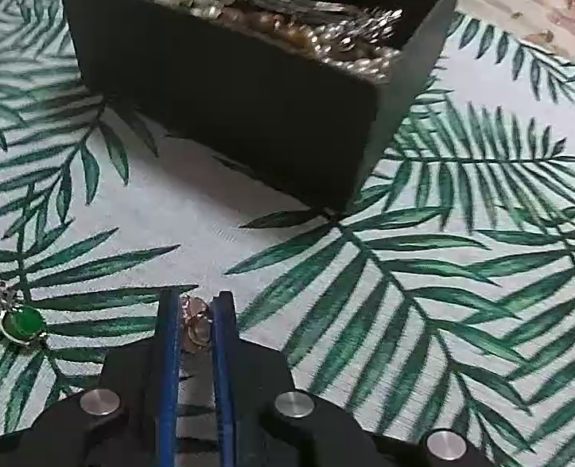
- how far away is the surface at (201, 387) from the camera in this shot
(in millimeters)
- 131 mm
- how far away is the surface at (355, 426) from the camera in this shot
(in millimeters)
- 81 mm
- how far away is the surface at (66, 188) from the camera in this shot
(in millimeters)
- 163 mm
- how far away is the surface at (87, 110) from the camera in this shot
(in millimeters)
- 188 mm
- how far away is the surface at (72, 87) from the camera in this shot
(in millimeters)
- 196 mm
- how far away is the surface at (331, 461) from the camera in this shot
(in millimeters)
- 72 mm
